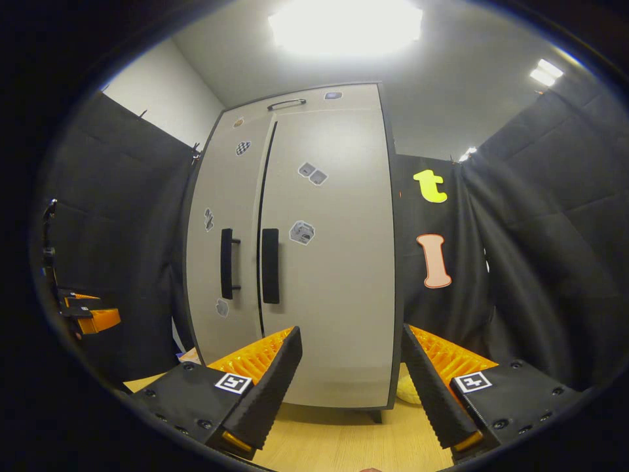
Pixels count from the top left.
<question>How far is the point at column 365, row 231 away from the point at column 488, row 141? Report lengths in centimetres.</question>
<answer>around 114.7cm</answer>
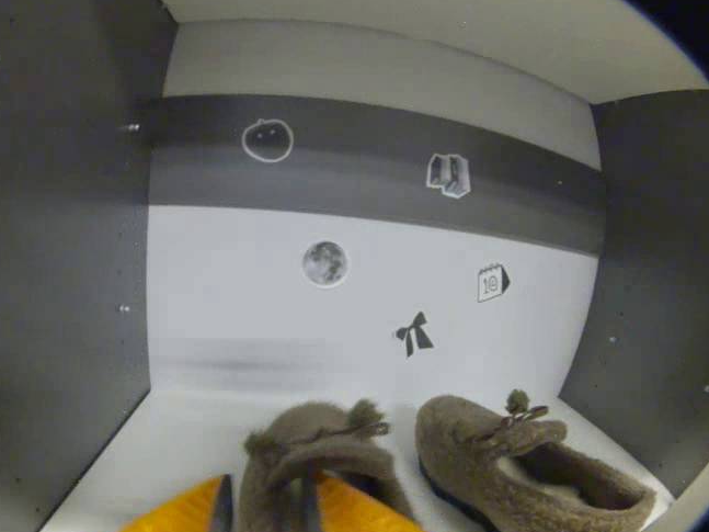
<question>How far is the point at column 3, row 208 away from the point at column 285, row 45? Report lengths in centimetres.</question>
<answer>around 28.6cm</answer>
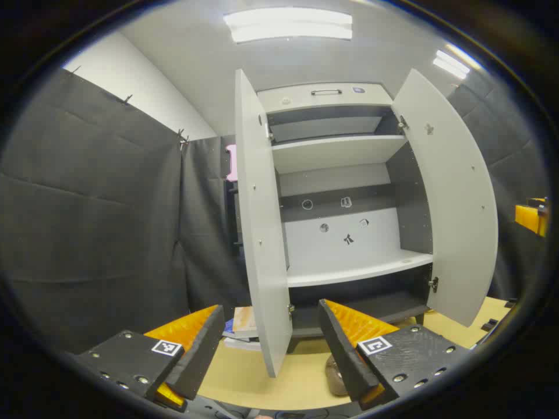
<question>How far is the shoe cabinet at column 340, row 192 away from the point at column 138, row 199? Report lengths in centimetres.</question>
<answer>around 103.0cm</answer>
